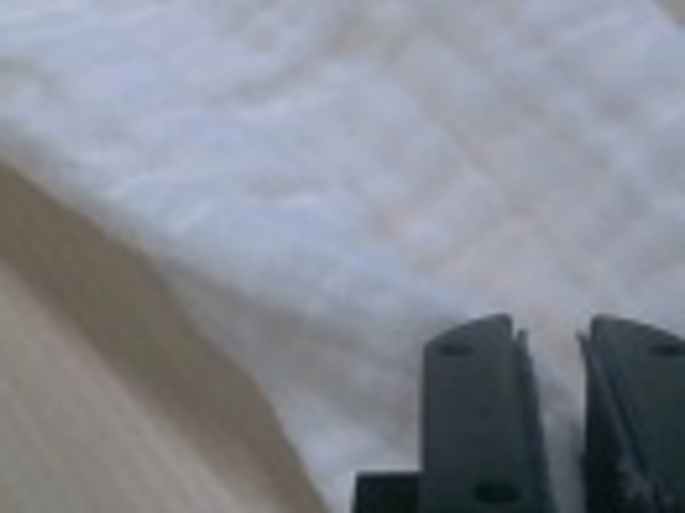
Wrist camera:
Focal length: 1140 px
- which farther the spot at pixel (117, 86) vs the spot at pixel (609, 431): the spot at pixel (117, 86)
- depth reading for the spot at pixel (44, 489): 5.5 in
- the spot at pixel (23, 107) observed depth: 5.7 in
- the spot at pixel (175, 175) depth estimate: 5.1 in
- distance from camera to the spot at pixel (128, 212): 5.0 in
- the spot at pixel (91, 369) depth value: 5.8 in
